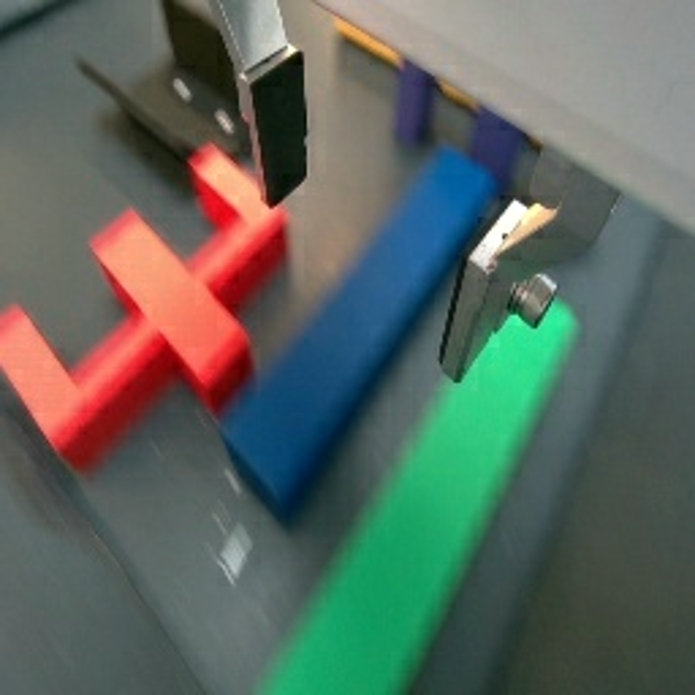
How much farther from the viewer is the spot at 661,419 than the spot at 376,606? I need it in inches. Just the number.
1.6
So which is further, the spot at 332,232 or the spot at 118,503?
spot at 332,232
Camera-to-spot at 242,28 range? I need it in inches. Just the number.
5.2
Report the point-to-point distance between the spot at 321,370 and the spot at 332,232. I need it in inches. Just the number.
4.4
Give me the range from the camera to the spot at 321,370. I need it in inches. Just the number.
8.1
